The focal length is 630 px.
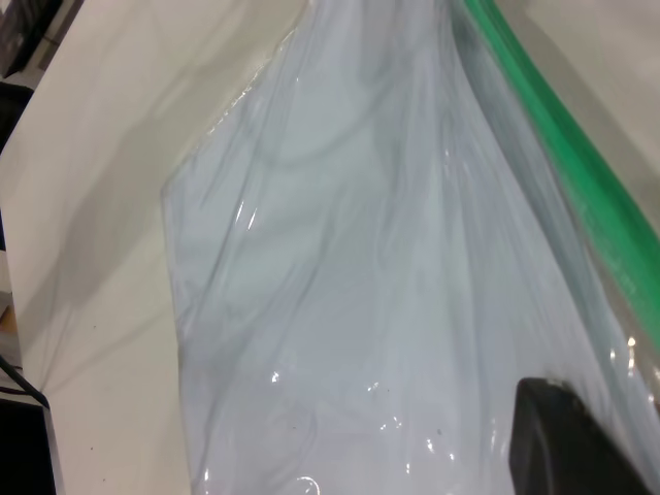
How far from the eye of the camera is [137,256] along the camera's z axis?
39.9cm

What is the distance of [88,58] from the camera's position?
0.603 m

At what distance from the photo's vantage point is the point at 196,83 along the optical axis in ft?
1.364

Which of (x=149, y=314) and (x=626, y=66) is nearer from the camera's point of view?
(x=626, y=66)

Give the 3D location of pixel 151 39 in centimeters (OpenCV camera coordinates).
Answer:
(-13.7, -16.9, 50.1)

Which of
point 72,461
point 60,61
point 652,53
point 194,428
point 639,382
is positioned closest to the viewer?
point 639,382

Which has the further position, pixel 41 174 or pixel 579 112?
pixel 41 174

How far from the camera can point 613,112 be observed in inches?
7.55

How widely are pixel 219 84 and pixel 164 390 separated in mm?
187

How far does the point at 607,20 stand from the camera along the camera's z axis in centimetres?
20.3

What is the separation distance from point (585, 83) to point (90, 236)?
14.46 inches

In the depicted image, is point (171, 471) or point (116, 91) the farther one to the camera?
point (116, 91)

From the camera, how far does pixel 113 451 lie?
1.130 feet

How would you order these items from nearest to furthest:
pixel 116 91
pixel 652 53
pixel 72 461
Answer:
pixel 652 53
pixel 72 461
pixel 116 91

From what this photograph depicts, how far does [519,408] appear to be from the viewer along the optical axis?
0.386ft

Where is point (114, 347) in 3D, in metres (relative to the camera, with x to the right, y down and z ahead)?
(-0.127, 0.057, 0.381)

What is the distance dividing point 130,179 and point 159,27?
138 mm

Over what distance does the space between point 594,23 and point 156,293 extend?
0.265m

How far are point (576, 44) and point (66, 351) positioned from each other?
365 mm

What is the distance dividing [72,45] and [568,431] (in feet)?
2.205

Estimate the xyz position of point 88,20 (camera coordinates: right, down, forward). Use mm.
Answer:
(-240, -237, 643)

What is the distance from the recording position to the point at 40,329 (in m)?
0.473

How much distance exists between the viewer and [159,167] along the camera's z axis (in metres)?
0.413
